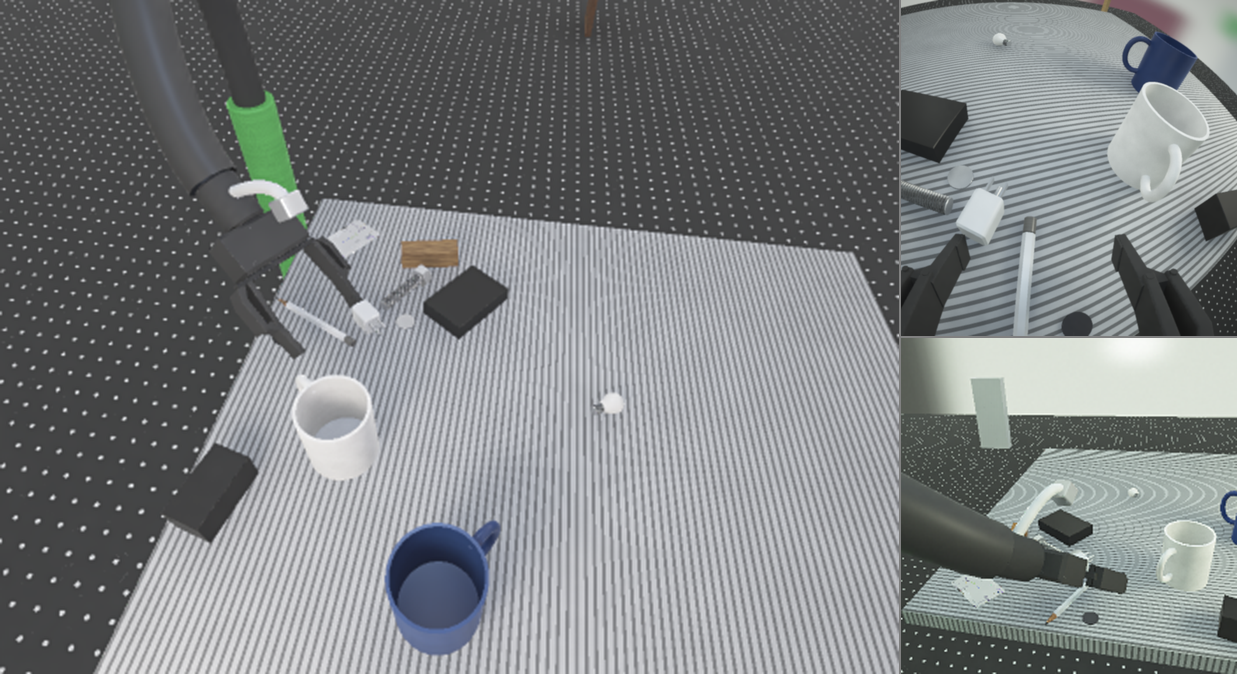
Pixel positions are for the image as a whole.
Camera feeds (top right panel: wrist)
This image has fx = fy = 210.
<question>Where along the depth axis is the box @ (919, 124), counting from the camera in centimeters?</question>
<answer>16.9 centimeters</answer>
<question>Determine whether the charger @ (982, 214) is positioned at a distance of less than 6 centimeters from the camera. Return a boolean.</question>
<answer>false</answer>
<question>i need the depth for the coin @ (960, 177)
Answer in centimeters.</question>
<answer>17.6 centimeters</answer>
<question>how far between the bolt @ (907, 191) and the charger @ (982, 214)
Answer in centimeters.</question>
<answer>7.2 centimeters</answer>
<question>Depth to the surface at (961, 64), please. Answer in centimeters.</question>
<answer>27.7 centimeters</answer>
<question>What distance is the bolt @ (907, 191) from the camera at in centimeters?</question>
<answer>13.7 centimeters</answer>
